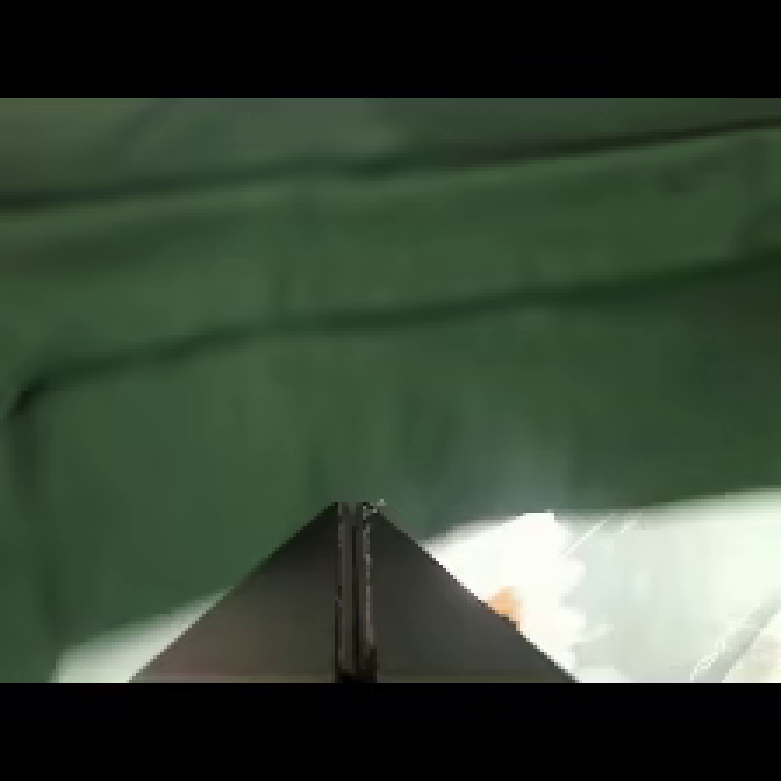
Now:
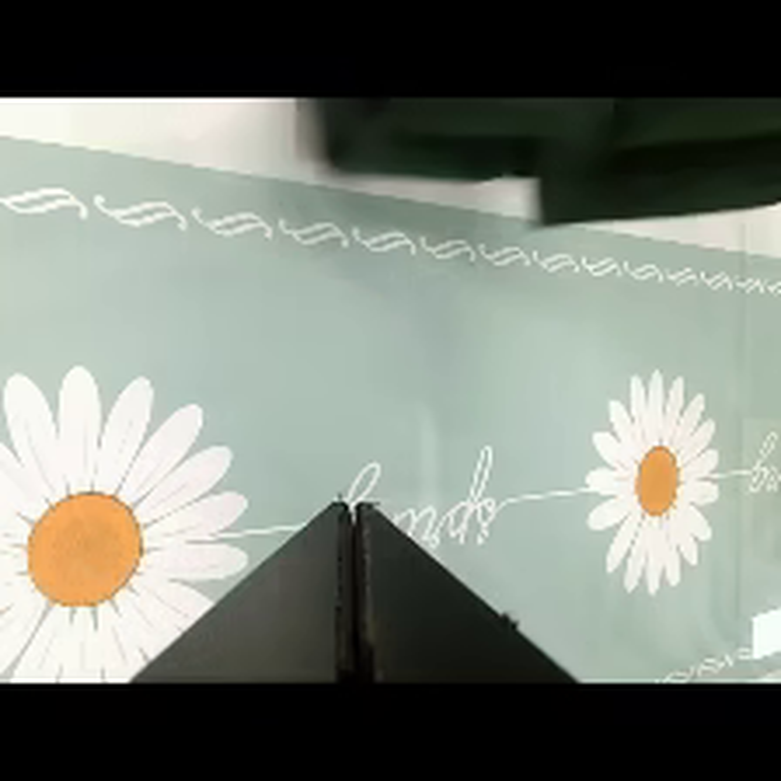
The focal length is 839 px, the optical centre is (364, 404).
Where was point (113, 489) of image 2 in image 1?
out of view
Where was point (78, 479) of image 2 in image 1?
out of view
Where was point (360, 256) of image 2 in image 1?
out of view
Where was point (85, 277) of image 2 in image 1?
out of view
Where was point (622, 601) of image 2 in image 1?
out of view
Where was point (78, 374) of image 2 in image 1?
out of view
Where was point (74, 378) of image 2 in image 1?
out of view
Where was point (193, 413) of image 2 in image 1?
out of view
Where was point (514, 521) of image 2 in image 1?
out of view
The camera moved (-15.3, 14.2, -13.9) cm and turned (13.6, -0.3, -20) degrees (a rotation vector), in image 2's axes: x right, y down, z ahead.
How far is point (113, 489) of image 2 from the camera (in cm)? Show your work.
In image 1: out of view, so can't triangulate
Depth by eye ≈ 28.2 cm
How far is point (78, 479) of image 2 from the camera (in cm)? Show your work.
In image 1: out of view, so can't triangulate
Depth by eye ≈ 27.5 cm
